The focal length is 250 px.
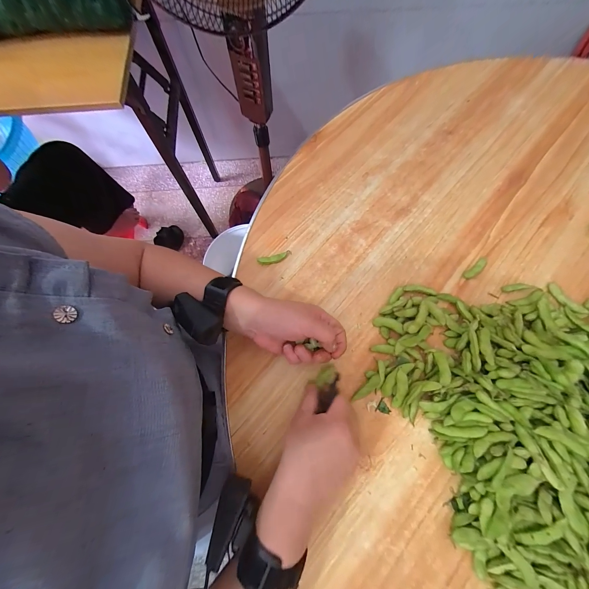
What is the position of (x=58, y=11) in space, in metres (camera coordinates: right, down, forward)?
(-0.516, -0.619, 0.543)

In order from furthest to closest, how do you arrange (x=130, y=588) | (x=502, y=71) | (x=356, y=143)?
(x=502, y=71) → (x=356, y=143) → (x=130, y=588)

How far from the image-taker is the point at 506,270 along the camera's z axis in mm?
384

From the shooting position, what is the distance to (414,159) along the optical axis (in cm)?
45.3

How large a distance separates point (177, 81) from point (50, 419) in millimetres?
1210

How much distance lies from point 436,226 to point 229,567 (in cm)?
51.5

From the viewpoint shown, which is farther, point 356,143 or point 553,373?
point 356,143

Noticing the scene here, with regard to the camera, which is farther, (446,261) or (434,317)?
(446,261)

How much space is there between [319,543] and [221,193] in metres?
1.488

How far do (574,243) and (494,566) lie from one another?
46.3 centimetres

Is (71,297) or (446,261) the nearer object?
(71,297)

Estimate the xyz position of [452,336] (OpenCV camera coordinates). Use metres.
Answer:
(0.224, 0.059, 0.351)

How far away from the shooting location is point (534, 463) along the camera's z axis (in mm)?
274

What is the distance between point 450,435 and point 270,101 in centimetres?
95.0

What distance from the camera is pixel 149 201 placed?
56.08 inches

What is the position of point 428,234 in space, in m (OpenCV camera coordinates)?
(0.219, -0.099, 0.405)

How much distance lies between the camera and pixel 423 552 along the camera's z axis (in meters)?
0.285

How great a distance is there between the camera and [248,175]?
4.697 ft

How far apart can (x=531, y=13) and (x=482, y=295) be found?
1.373m

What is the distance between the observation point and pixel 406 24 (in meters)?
0.958

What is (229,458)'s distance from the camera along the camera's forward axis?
31.3 cm

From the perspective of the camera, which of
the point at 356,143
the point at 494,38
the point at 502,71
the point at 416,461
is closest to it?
the point at 416,461

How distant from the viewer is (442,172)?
1.448 feet
